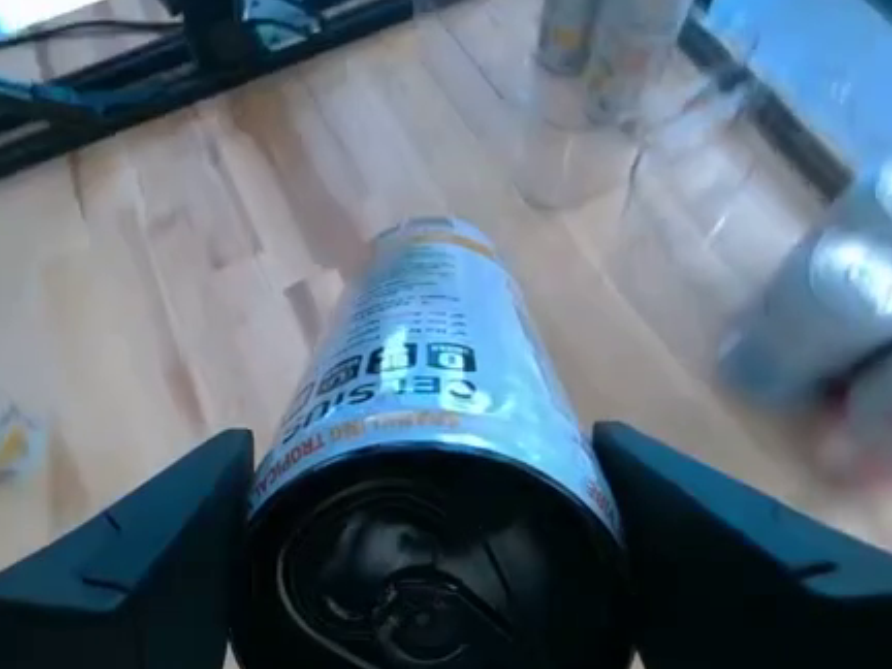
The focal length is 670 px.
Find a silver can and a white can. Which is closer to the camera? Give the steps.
Silver can: pixel (835, 306), depth ≈ 34.2 cm
White can: pixel (651, 19), depth ≈ 45.1 cm
Compare the depths: 34.2 < 45.1
Answer: silver can
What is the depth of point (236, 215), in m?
0.561
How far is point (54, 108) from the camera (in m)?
0.563
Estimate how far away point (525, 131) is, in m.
0.568
